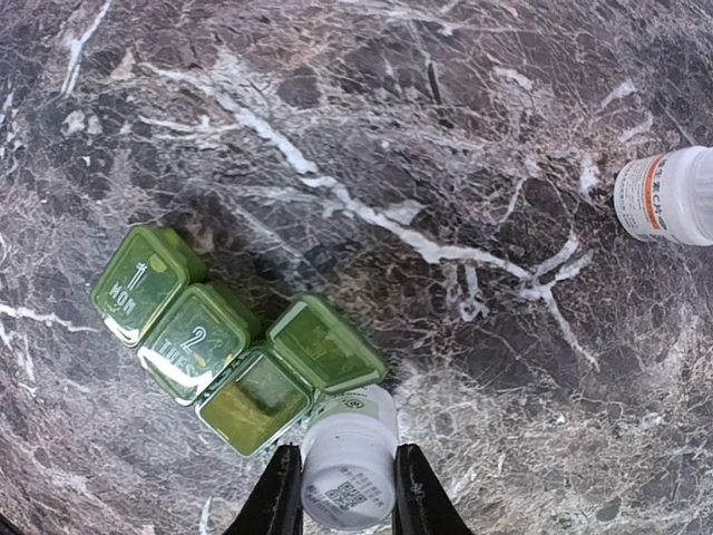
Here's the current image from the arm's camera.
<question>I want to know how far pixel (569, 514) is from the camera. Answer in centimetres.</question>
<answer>14</answer>
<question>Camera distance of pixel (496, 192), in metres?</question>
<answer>0.13</answer>
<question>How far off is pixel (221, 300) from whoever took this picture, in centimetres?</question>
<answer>12</answer>
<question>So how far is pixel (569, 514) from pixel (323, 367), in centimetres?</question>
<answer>15</answer>
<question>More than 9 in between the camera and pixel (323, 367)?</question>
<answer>no</answer>
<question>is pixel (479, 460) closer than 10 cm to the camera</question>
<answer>no</answer>
